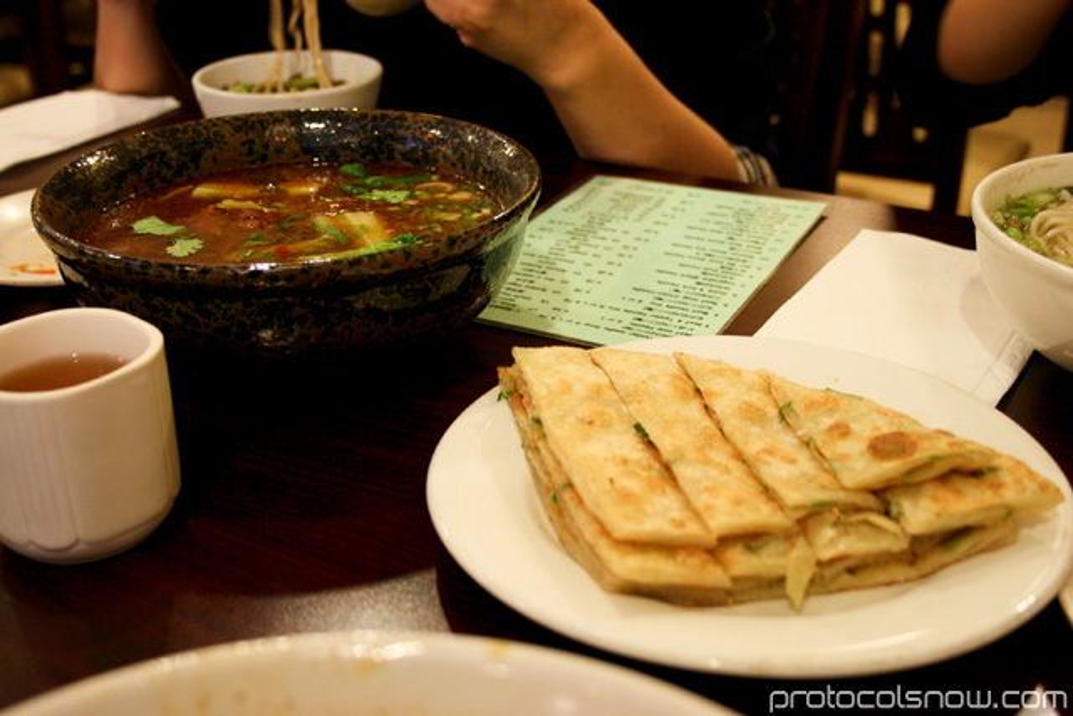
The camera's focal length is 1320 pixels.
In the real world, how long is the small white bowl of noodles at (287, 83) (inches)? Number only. 5.0
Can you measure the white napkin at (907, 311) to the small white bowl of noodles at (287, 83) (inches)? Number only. 18.4
